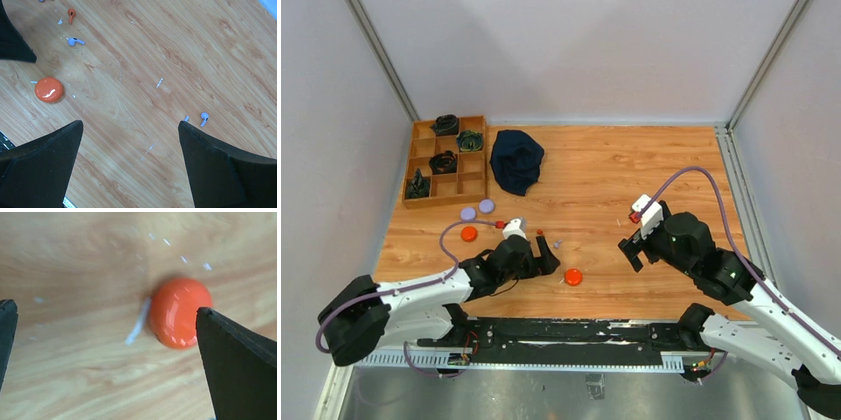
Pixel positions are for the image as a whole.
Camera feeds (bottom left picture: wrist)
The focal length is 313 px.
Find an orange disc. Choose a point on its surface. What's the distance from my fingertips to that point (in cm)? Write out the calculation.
Where the fingertips would meet: pixel (103, 312), depth ≈ 14.9 cm
Orange disc: pixel (181, 311), depth ≈ 19.9 cm
Forward = object depth - fingertip depth = 19.9 - 14.9 = 5.0 cm
Right of the fingertips ≈ 4.9 cm
Down from the fingertips ≈ 0.6 cm
Total distance = sqrt(forward^2 + right^2 + down^2) = sqrt(5.0^2 + 4.9^2 + 0.6^2) = 7.0 cm
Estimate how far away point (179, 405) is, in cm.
24.5
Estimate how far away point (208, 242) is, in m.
0.233
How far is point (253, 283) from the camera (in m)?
0.271
